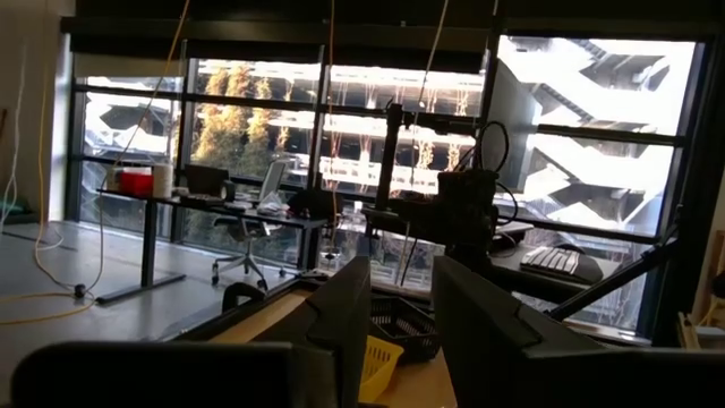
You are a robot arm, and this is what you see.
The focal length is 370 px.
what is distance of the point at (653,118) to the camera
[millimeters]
About 2576 millimeters

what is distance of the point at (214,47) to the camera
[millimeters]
About 3398 millimeters

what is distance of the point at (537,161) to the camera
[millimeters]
About 2789 millimeters

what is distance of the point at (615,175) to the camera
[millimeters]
About 2650 millimeters

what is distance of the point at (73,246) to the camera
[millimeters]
About 3348 millimeters

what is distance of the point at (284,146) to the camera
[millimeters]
About 3306 millimeters

